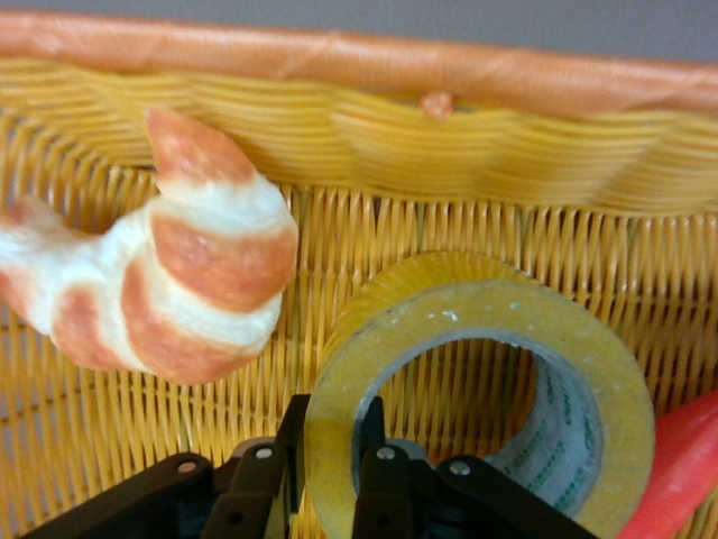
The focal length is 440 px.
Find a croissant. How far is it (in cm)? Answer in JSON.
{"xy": [169, 282], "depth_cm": 13.0}
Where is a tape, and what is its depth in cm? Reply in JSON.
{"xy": [583, 349], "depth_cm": 12.3}
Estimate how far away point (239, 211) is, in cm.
12.8
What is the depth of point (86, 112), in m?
0.136
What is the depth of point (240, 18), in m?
0.162
